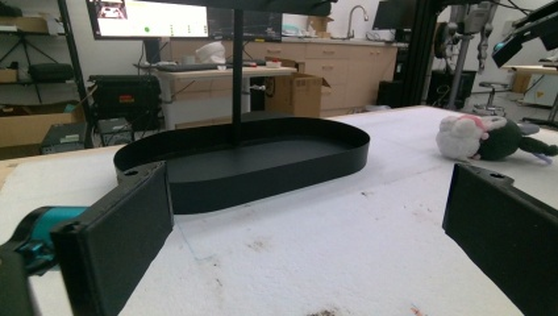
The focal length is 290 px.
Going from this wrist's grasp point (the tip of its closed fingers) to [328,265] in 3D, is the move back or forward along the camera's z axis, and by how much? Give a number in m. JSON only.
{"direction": "forward", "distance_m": 0.072}

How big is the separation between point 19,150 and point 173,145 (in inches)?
90.13

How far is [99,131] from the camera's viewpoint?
150.2 centimetres

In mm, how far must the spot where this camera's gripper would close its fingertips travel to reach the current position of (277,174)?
149

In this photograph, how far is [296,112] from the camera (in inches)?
92.15

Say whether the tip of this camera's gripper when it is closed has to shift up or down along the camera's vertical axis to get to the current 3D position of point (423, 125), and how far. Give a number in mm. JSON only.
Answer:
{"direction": "up", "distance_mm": 66}

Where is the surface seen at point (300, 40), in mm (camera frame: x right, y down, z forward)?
(207, -1060, 2580)

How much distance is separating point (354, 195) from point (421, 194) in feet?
0.225

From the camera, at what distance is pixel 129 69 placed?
261.1 cm

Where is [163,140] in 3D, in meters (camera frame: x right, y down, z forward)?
(-0.137, -0.020, 0.341)

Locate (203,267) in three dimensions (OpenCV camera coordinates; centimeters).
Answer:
(-4.7, 7.0, 17.9)

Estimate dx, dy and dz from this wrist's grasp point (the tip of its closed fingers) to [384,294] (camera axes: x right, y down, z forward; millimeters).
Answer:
(51, 73, 51)

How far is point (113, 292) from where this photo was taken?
0.205 feet

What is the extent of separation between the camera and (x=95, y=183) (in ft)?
0.941

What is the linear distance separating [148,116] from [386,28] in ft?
8.365

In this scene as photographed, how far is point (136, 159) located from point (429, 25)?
2469mm

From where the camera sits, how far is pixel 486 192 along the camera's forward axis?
77 millimetres

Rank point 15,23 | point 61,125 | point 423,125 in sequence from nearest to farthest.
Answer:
1. point 423,125
2. point 61,125
3. point 15,23

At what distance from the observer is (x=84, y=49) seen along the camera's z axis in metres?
2.416

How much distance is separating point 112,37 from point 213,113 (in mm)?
746

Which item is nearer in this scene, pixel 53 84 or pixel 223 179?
pixel 223 179

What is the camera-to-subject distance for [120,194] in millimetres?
70

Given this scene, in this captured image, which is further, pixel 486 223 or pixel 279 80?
pixel 279 80

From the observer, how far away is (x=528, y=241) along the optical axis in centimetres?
6.3

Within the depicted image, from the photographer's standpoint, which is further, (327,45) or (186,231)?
(327,45)

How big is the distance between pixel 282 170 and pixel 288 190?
24 millimetres

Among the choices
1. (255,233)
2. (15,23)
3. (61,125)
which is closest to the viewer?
(255,233)
